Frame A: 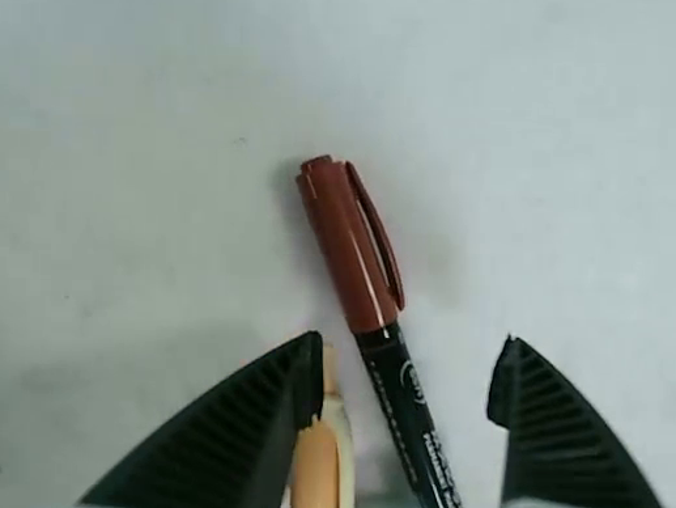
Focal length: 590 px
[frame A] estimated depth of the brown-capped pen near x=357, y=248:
13.3 cm
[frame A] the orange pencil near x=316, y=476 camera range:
13.7 cm
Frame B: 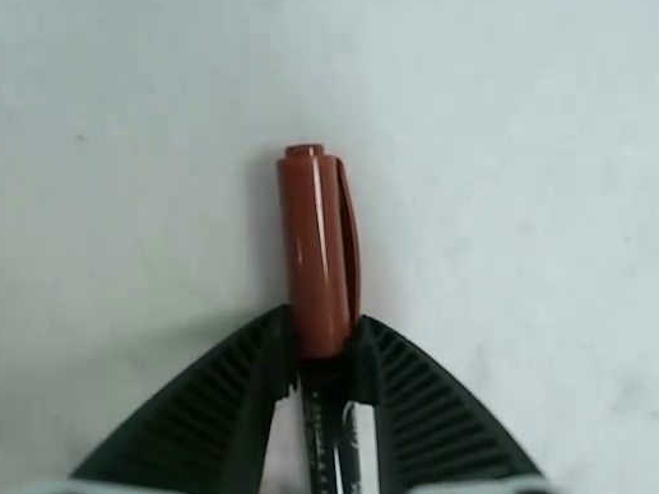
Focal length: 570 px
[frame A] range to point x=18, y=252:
14.0 cm
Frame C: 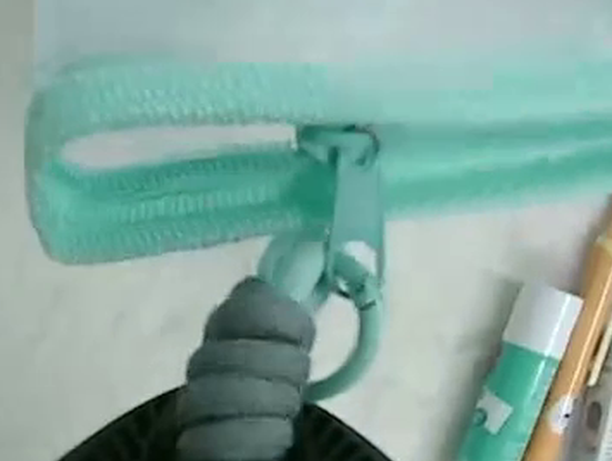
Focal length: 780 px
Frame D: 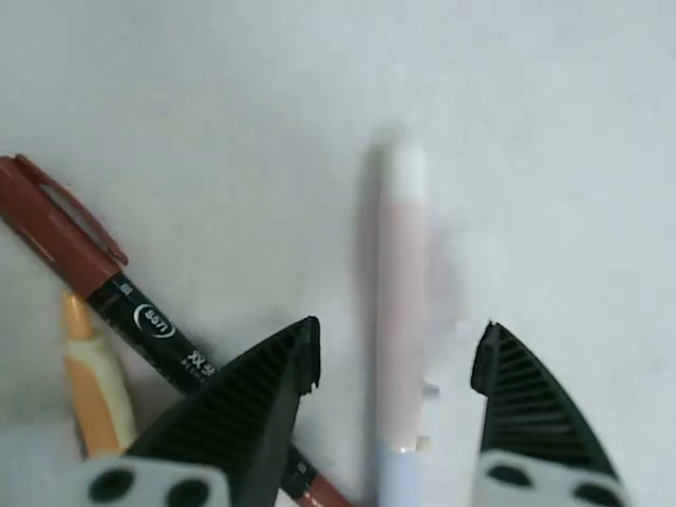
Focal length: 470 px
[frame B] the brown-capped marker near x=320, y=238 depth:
12.1 cm
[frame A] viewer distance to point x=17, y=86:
13.9 cm
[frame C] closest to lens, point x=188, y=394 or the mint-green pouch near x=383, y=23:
Point x=188, y=394
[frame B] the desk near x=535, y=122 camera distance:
14.3 cm
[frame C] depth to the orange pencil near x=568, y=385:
25.8 cm
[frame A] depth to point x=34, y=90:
14.0 cm
